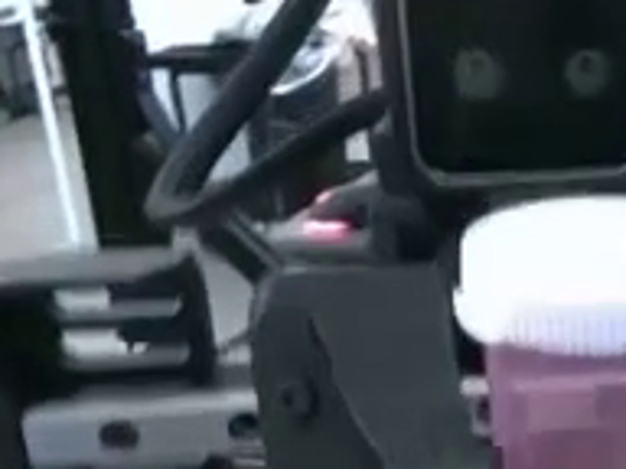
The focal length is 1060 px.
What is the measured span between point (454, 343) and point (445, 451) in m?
0.019

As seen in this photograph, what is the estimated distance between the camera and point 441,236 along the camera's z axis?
0.185 meters

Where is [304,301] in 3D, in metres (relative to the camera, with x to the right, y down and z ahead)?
(-0.001, 0.010, 0.161)

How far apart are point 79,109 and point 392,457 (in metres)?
0.546

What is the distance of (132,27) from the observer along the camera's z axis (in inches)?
25.79

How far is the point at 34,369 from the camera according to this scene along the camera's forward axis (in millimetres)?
186

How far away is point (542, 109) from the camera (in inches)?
7.05

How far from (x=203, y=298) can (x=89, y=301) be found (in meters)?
0.018

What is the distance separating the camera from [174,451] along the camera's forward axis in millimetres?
184

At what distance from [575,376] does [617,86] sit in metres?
0.095

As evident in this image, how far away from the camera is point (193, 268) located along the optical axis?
0.617ft

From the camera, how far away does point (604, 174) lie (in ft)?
0.603

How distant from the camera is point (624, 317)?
91 mm

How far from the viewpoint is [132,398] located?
0.187 meters

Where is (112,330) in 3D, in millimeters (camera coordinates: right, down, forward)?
(-32, 16, 189)

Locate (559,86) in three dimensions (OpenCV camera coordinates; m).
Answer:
(0.041, -0.025, 0.177)
